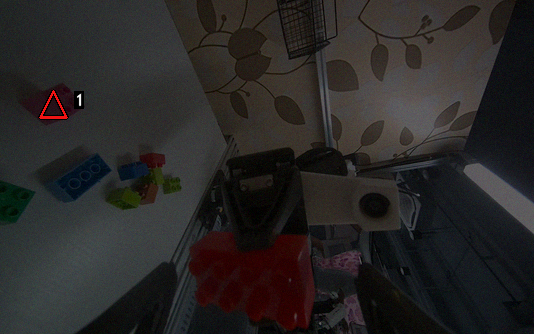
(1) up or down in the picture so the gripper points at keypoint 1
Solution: For the jaws to point directly at keypoint 1, the camera frame direction is up.
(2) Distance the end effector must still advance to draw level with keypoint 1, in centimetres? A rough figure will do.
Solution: Moving straight along its axis, the tool tip reaches the level of keypoint 1 after 17 cm.
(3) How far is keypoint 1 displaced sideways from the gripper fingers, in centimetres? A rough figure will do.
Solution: Laterally, keypoint 1 lies away from the gripper tips by 25 cm to the left.
